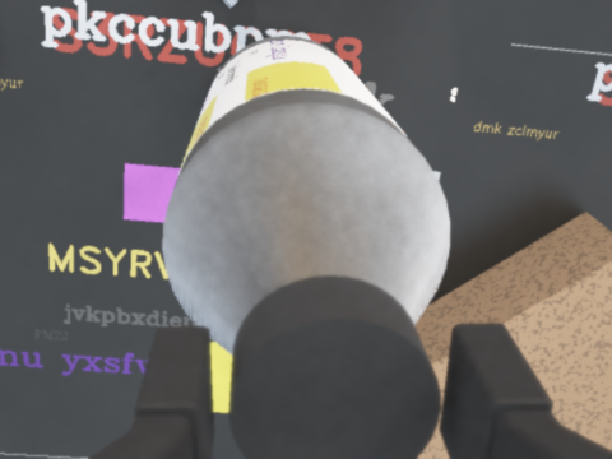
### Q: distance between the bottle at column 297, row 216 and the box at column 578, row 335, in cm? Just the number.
19.3

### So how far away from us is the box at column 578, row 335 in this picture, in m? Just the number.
0.267

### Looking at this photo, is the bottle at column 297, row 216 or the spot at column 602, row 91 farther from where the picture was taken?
spot at column 602, row 91

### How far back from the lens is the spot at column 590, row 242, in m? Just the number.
0.272

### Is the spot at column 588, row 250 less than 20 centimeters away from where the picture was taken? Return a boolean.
False

